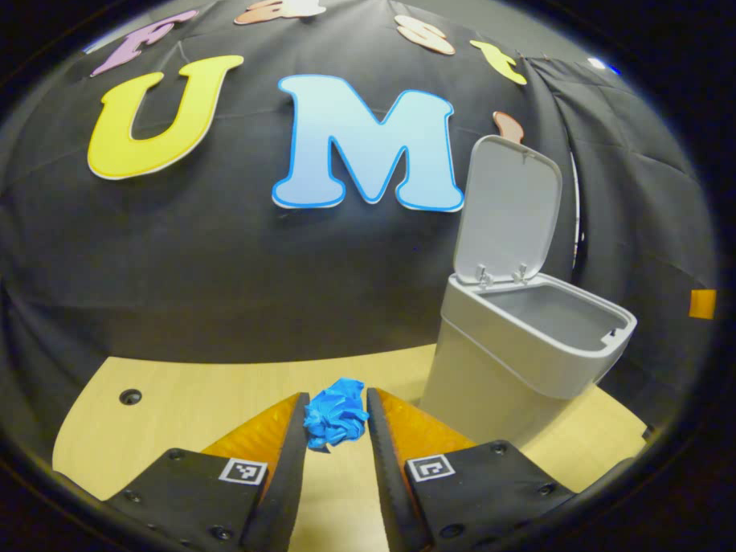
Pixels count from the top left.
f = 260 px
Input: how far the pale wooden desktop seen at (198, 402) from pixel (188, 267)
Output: 29.9 cm
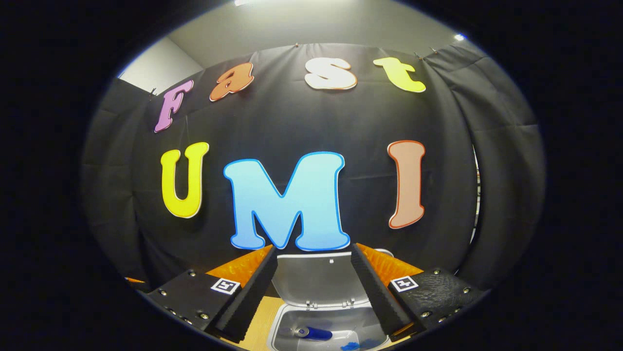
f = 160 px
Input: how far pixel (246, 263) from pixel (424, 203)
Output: 52.3 cm
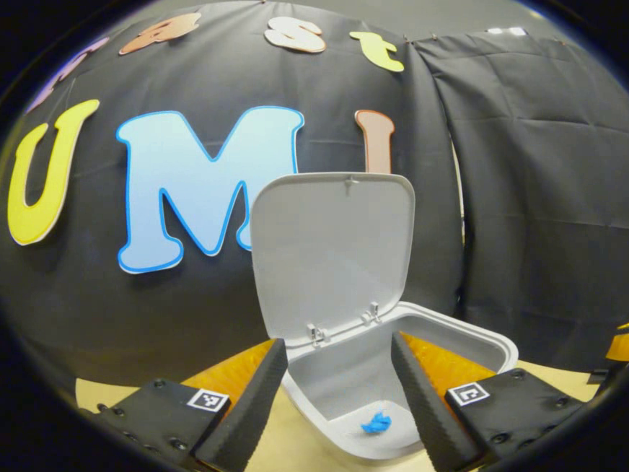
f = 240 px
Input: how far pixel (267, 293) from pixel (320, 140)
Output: 40.9 cm
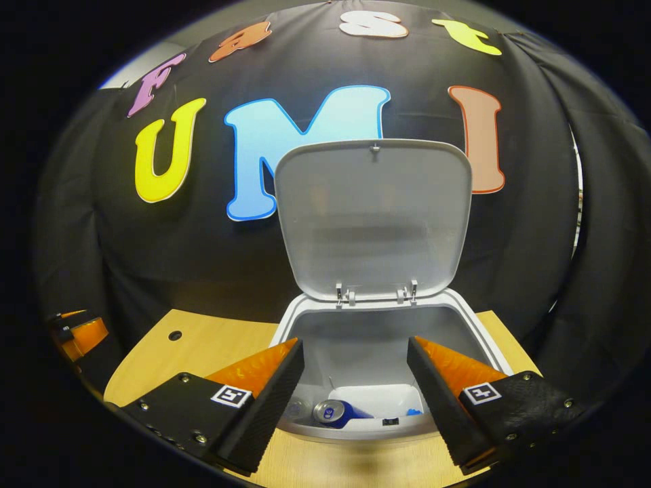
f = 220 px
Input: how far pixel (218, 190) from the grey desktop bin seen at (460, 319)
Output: 51.0 cm
